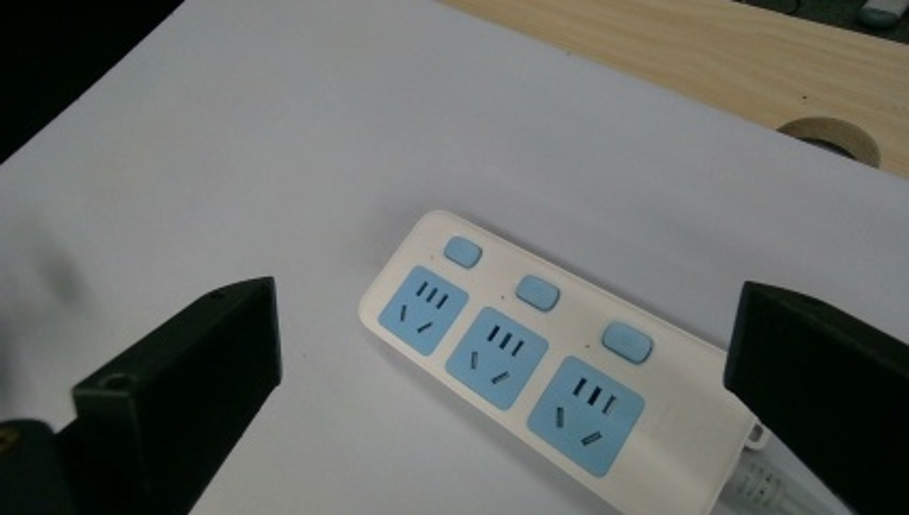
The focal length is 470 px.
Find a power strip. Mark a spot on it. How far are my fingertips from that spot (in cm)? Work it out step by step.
Where the fingertips would meet: pixel (490, 284), depth ≈ 11.2 cm
Power strip: pixel (592, 378), depth ≈ 18.2 cm
Ahead = object depth - fingertip depth = 18.2 - 11.2 = 7.0 cm
Right of the fingertips ≈ 4.5 cm
Down from the fingertips ≈ 4.1 cm
Straight-line distance = sqrt(ahead^2 + right^2 + down^2) = sqrt(7.0^2 + 4.5^2 + 4.1^2) = 9.3 cm
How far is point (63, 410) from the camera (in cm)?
29.7
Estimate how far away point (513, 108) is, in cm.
28.7
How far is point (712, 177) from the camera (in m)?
0.232
